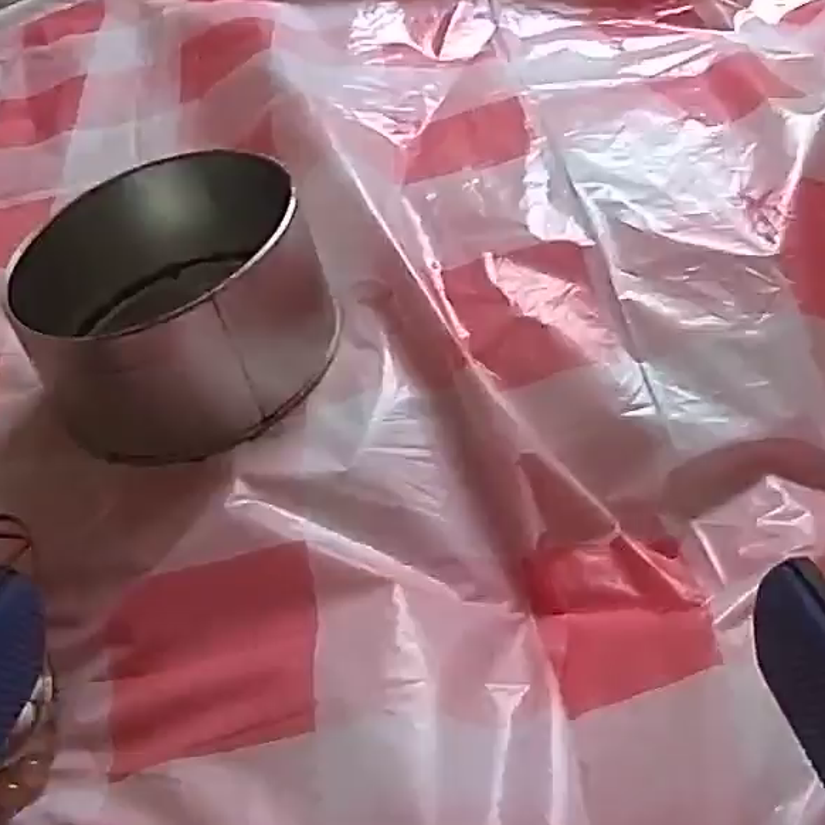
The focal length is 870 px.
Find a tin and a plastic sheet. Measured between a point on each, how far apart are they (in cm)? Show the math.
Tin: pixel (175, 316), depth ≈ 22.0 cm
Plastic sheet: pixel (820, 262), depth ≈ 25.5 cm
Difference in the image plane ≈ 19.3 cm
Depth difference = 25.5 - 22.0 = 3.5 cm
Straight-line distance = sqrt(difference in the image plane^2 + depth difference^2) = sqrt(19.3^2 + 3.5^2) = 19.6 cm
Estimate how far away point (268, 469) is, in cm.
22.7
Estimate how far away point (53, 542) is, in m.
0.230
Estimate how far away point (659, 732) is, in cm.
15.6
